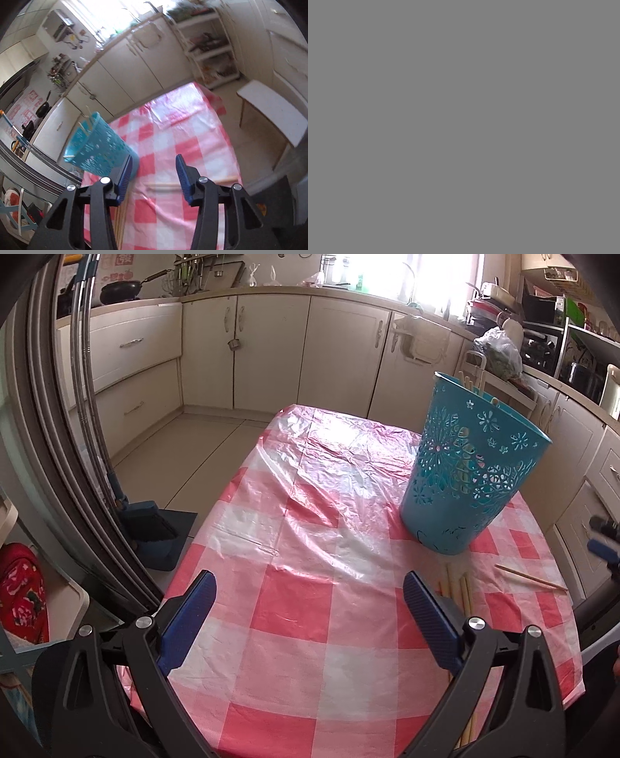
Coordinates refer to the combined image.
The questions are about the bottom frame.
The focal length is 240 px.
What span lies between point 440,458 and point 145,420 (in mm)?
1334

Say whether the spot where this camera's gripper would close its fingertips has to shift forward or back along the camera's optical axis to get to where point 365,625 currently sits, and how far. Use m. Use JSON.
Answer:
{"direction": "forward", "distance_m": 0.029}

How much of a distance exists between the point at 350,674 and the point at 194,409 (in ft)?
5.027

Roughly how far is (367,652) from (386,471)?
0.782 ft

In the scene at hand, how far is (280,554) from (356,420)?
0.321 meters

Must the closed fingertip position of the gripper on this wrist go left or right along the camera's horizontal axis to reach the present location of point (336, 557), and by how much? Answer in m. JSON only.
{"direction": "right", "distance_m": 0.025}

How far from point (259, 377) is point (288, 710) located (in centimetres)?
128.9

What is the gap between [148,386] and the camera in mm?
903

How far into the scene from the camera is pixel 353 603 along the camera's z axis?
6.82 inches

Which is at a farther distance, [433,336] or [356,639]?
[433,336]

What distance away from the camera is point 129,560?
0.355 meters

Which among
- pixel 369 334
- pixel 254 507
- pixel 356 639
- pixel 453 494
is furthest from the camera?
pixel 369 334

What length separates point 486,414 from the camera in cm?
12.4

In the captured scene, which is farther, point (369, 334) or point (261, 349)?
point (261, 349)

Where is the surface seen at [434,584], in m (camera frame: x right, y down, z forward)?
(0.119, 0.073, 0.192)

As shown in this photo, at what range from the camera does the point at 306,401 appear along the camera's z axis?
115.5cm

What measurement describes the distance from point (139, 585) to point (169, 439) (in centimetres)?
95.4

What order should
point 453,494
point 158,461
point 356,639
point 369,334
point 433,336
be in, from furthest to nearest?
1. point 158,461
2. point 369,334
3. point 433,336
4. point 453,494
5. point 356,639

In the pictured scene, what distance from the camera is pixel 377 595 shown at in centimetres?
18.1

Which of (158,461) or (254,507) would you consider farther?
(158,461)

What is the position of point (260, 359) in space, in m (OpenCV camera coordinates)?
(-0.240, -0.739, 1.023)

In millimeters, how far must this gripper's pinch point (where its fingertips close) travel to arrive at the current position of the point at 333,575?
67

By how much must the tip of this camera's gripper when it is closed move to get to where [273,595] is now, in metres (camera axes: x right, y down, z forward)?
(-0.025, 0.032, 0.039)

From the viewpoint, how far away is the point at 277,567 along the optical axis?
188mm

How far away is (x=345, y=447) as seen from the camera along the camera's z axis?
34.6cm

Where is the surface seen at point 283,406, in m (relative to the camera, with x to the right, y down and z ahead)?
(-0.136, -0.536, 1.200)

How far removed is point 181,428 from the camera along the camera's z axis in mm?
1182
